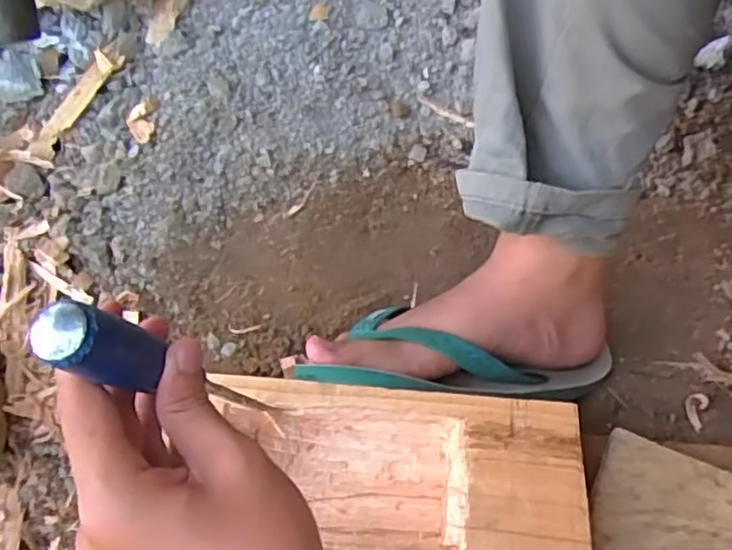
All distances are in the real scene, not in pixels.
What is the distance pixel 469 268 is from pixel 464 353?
0.134 metres

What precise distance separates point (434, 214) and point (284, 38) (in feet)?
0.728

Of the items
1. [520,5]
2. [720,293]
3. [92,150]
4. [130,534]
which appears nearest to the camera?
[130,534]

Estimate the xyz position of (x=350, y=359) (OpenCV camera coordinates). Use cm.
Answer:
(-1.1, 5.8, 45.4)

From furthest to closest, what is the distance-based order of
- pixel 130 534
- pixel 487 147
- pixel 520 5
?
pixel 487 147 → pixel 520 5 → pixel 130 534

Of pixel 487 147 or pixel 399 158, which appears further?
pixel 399 158

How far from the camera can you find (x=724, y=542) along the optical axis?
1.371 ft

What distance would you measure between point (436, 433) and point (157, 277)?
0.277 metres

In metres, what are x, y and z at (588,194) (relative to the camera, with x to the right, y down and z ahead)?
(0.142, -0.052, 0.425)

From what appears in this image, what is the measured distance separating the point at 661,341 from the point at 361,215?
0.910ft

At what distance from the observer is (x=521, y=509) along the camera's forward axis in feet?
1.311

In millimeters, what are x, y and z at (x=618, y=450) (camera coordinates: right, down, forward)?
(167, 116, 443)

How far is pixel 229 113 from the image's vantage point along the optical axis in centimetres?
61.0

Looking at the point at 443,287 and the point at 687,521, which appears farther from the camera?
the point at 443,287

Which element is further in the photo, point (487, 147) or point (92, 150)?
point (92, 150)

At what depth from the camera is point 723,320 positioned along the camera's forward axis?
0.555 metres

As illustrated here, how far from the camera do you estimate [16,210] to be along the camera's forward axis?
1.964ft

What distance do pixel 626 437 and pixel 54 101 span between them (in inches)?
23.99

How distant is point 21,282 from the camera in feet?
1.835

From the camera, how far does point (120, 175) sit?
596 millimetres

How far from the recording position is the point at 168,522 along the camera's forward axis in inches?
8.94

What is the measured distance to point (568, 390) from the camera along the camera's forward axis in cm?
51.8

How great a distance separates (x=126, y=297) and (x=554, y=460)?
14.49 inches
